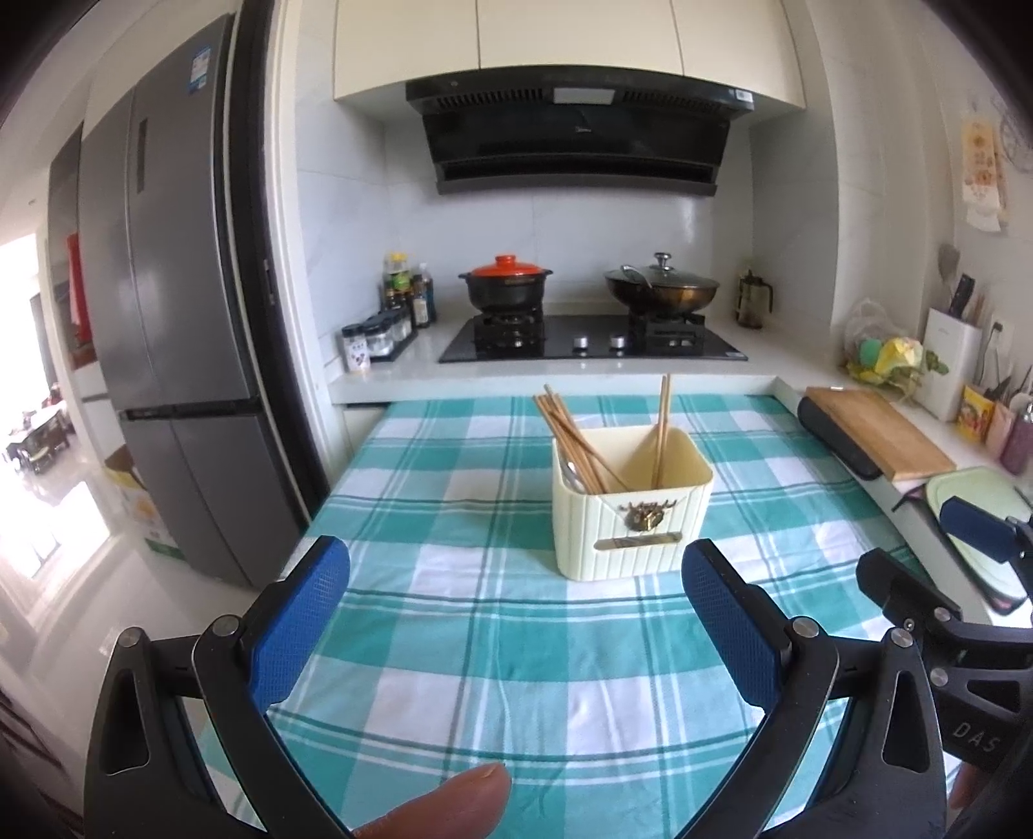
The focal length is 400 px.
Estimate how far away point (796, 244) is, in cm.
86.5
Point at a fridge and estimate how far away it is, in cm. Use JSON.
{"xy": [199, 392], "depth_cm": 81.7}
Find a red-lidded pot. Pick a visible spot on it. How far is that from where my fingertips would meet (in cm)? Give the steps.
Where the fingertips would meet: at (512, 531), depth ≈ 13.1 cm
Red-lidded pot: at (503, 286), depth ≈ 96.0 cm
Forward = object depth - fingertip depth = 96.0 - 13.1 = 82.9 cm
Right of the fingertips ≈ -2.3 cm
Down from the fingertips ≈ -38.7 cm
Total distance = √(forward² + right² + down²) = √(82.9² + (-2.3)² + (-38.7)²) = 91.5 cm
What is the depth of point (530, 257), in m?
1.238
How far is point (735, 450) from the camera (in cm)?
62.0
